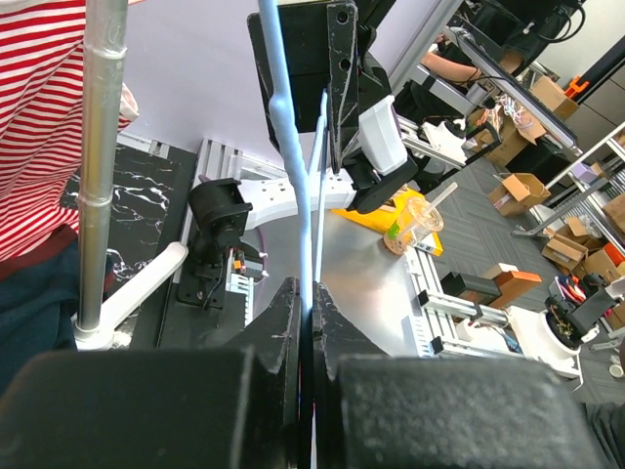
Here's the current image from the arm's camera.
viewer distance to pixel (573,99) (m) = 4.2
closer to camera (pixel (31,116) vs pixel (591,44)) = pixel (31,116)
camera range to pixel (505,127) (m) = 4.2
larger camera distance pixel (457,201) or pixel (170,288) = pixel (457,201)
